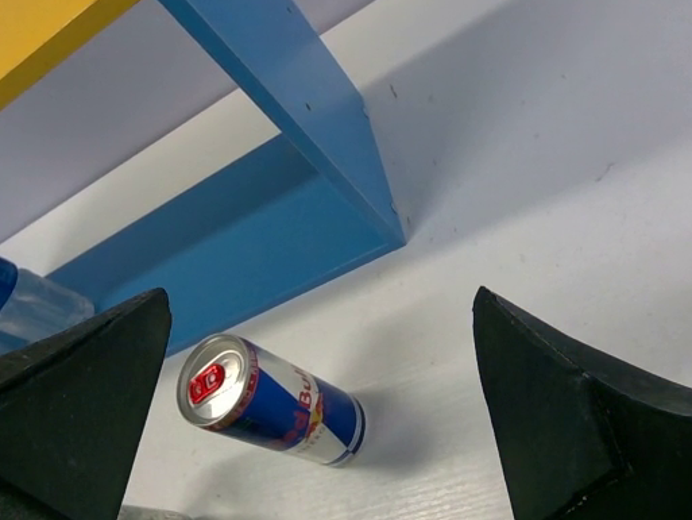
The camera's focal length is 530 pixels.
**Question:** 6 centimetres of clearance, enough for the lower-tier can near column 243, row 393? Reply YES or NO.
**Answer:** YES.

